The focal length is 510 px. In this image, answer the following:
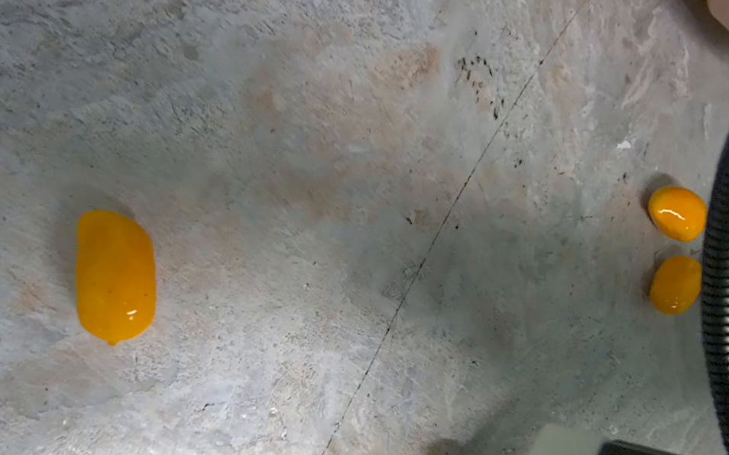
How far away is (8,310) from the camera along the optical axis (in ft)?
0.537

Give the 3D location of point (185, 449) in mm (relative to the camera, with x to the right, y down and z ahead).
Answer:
(-68, 80, 187)

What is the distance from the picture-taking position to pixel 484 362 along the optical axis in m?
0.253

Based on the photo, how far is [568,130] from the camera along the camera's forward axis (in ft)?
0.909

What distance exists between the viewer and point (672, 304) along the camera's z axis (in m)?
0.296

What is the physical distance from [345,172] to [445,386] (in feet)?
0.351

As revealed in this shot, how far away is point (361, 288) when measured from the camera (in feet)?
0.726

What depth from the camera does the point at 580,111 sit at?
28.0 centimetres

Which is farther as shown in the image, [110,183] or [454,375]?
[454,375]

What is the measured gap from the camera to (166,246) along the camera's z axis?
0.610 ft

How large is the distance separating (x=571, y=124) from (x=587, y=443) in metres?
0.183

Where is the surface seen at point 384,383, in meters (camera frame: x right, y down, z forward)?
(0.009, 0.067, 0.226)

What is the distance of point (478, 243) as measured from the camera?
250mm

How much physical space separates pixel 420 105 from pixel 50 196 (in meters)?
0.148

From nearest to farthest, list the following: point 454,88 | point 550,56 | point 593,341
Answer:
point 454,88
point 550,56
point 593,341

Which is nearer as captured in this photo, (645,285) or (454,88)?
(454,88)

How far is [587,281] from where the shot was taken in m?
0.286

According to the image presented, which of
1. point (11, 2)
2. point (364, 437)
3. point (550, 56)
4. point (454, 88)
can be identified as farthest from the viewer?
point (550, 56)

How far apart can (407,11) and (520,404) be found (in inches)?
7.41

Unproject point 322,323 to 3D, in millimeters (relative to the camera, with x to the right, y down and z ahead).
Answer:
(-18, 39, 213)

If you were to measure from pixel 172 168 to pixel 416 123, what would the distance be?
4.13 inches
